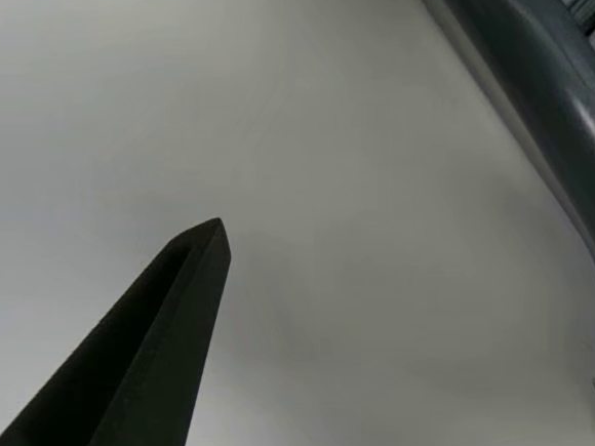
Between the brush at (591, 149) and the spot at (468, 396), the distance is 2.7 in.
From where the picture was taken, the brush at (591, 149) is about 3.7 in away.
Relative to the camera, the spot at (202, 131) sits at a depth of 6.2 in.
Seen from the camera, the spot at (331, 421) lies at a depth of 5.9 in.
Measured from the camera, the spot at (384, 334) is 5.7 in away.
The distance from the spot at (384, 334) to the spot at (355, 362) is 0.4 in.
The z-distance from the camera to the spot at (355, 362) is 5.8 in.
